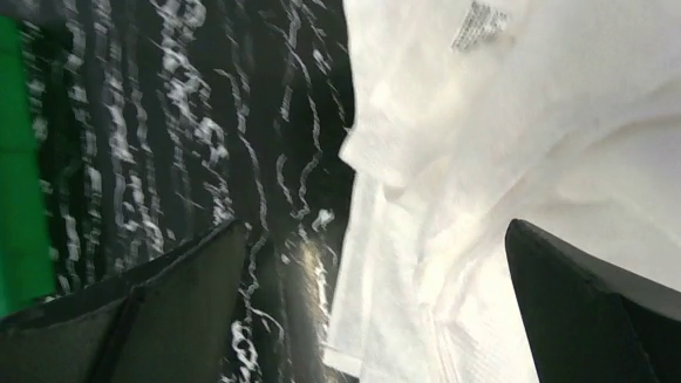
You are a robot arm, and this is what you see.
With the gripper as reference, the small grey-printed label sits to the right.
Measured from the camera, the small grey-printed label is 25 centimetres away.
